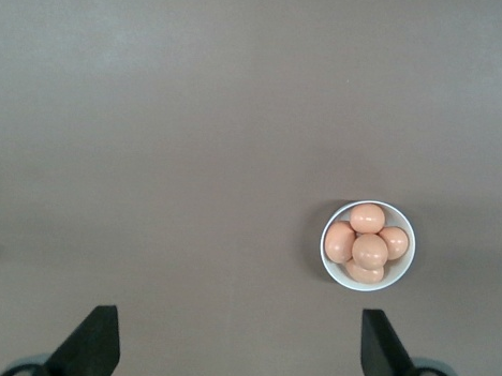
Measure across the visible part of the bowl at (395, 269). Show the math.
Actual size ~ 11.8 cm
Edges: (320, 245), (414, 245)
Apparent size = 414 - 320 = 94 px
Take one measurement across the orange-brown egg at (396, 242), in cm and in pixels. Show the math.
Actual size ~ 3.6 cm
Edges: (390, 227), (401, 255)
Apparent size = sqrt((401 - 390)**2 + (255 - 227)**2) = 30 px
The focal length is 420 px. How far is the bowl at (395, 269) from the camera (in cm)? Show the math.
Depth = focal length * actual size / apparent size = 420 * 11.8 / 94 = 52.7 cm
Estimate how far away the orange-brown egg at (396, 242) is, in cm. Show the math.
Depth = focal length * actual size / apparent size = 420 * 3.6 / 30 = 50.4 cm
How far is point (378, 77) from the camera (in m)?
0.529
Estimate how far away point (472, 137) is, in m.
0.540
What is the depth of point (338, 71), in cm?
52.9
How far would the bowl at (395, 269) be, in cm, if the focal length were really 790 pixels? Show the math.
Depth = focal length * actual size / apparent size = 790 * 11.8 / 94 = 99.2 cm
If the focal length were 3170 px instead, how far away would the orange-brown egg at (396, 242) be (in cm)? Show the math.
Depth = focal length * actual size / apparent size = 3170 * 3.6 / 30 = 380.4 cm
